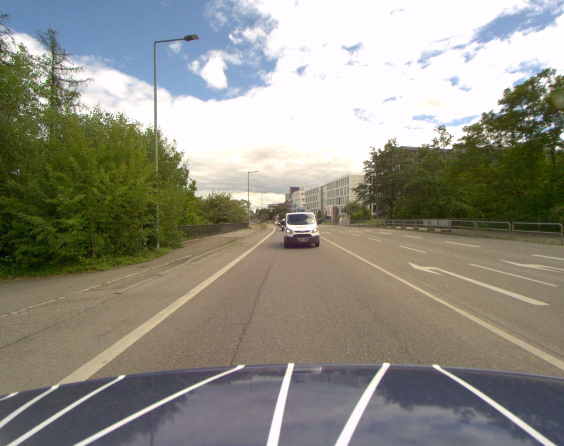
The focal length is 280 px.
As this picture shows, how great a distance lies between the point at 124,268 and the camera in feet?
36.3

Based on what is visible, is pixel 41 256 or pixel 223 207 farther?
pixel 223 207

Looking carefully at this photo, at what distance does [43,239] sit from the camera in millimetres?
9627

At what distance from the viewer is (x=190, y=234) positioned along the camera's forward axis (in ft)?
62.6

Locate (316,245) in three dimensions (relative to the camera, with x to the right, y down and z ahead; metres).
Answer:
(2.11, 1.32, 16.62)

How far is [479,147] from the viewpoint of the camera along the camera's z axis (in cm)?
2661

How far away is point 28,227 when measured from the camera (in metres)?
9.07

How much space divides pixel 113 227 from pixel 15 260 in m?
3.31

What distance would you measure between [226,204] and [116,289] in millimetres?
37743

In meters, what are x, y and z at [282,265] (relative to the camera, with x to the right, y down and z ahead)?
(0.04, 1.57, 10.37)

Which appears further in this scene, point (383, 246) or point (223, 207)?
point (223, 207)

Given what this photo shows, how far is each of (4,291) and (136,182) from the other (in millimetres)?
5054

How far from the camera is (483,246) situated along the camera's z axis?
14411 mm

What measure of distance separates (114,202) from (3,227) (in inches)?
139

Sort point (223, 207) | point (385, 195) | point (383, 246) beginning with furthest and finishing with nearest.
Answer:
point (385, 195), point (223, 207), point (383, 246)

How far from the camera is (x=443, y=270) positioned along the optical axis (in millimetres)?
8592

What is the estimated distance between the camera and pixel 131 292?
704cm

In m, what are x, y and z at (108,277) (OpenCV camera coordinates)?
(-5.74, 1.81, 9.63)

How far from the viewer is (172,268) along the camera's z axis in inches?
403

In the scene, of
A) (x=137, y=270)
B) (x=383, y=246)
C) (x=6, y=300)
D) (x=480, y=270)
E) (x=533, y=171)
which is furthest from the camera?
(x=533, y=171)

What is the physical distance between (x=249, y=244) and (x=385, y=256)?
10377mm

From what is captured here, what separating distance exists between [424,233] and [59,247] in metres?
26.0

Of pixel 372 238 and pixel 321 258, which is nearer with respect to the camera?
pixel 321 258
